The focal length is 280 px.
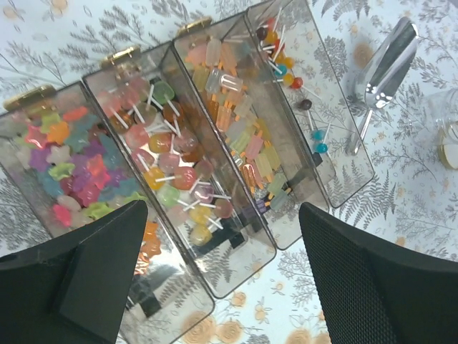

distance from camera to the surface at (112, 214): 12.2cm
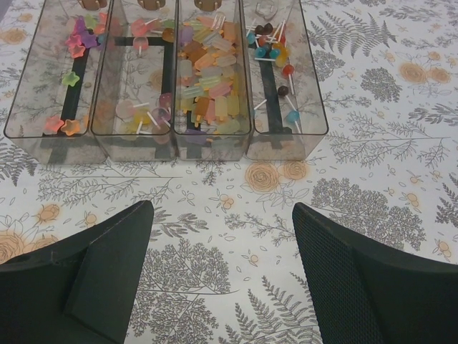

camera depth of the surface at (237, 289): 27.4cm
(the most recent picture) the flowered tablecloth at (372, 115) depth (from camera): 36.9cm
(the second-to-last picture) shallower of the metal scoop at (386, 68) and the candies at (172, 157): the candies
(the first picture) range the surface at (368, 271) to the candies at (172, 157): 23.8cm
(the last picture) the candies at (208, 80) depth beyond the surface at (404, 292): 30.7cm
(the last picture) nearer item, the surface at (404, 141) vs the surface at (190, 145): the surface at (190, 145)
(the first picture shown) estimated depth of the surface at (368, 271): 7.8cm
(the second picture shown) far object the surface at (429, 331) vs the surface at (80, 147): the surface at (80, 147)
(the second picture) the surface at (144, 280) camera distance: 27.2cm
